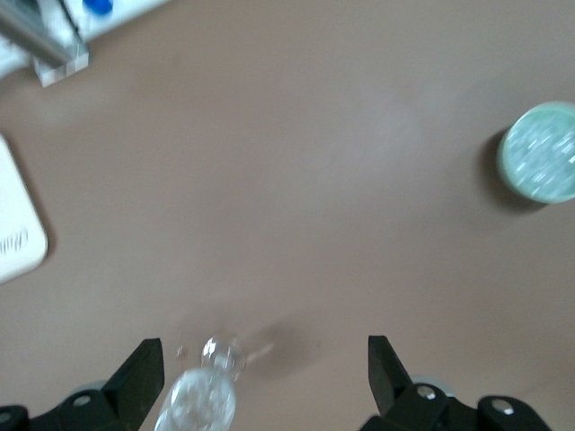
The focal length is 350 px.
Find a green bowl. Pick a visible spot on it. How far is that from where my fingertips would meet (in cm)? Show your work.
Where the fingertips would meet: pixel (266, 343), depth ≈ 16.4 cm
Green bowl: pixel (539, 164), depth ≈ 49.4 cm
Forward = object depth − fingertip depth = 49.4 − 16.4 = 33.0 cm
Right of the fingertips ≈ 36.9 cm
Down from the fingertips ≈ -13.5 cm
Straight-line distance = √(forward² + right² + down²) = √(33.0² + 36.9² + (-13.5)²) = 51.3 cm
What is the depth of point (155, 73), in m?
0.54
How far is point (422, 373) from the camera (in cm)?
52.7
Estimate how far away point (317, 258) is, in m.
0.53
